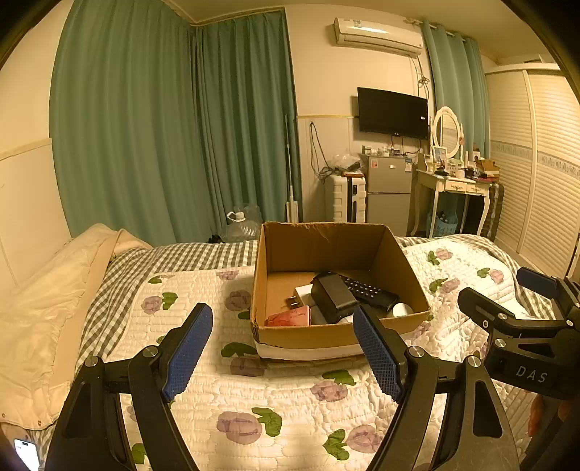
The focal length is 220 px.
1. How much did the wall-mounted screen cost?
I can't tell what the screen cost from a photo.
2. The quilt seen at column 290, row 405 — depth? Report lengths in centimetres. Answer in JSON.
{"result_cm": 22.1}
3. How far off is the point at column 151, row 368 from whoever took this picture? Report lengths in centimetres. Answer in JSON.
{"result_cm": 6.3}
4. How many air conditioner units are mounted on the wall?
There is one air conditioner unit on the wall.
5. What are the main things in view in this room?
There is a bed with a floral cover, an open cardboard box holding several items, green curtains, a pillow, a wall-mounted screen, an air conditioner, a small fridge, a suitcase and a white dressing table with an oval mirror.
6. Tell me the distance from the viewpoint to the point seen at column 302, row 295. Report lengths in centimetres. Answer in JSON.
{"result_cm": 34.3}
